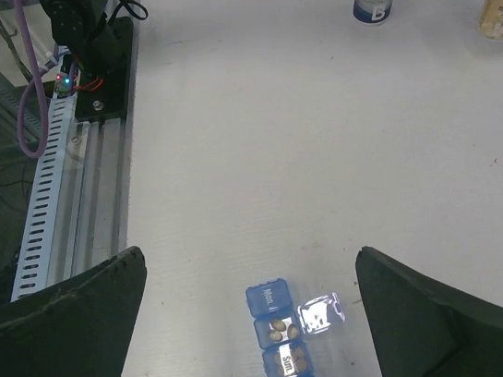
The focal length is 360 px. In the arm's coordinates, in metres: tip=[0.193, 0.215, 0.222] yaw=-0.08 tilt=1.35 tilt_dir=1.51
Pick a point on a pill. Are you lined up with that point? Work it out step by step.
Pill: pixel (279, 325)
Spot straight below the gripper: (277, 327)
Gap right in the image ≈ 0.001 m
Gap up in the image ≈ 0.001 m
Image right, in the arm's axes = (cos(yaw), sin(yaw)) = (cos(-0.08), sin(-0.08)) = (0.997, -0.080)
Image up, in the arm's axes = (-sin(yaw), cos(yaw)) = (0.080, 0.997)
Move = gap right × image right + gap up × image up = 0.001 × (0.997, -0.080) + 0.001 × (0.080, 0.997) = (0.001, 0.001) m
Target = tip + move = (0.193, 0.215) + (0.001, 0.001) = (0.194, 0.216) m
Distance to move = √(0.001² + 0.001²) = 0.001 m
Lined up (within 0.02 m)? 0.001 < 0.02, so yes
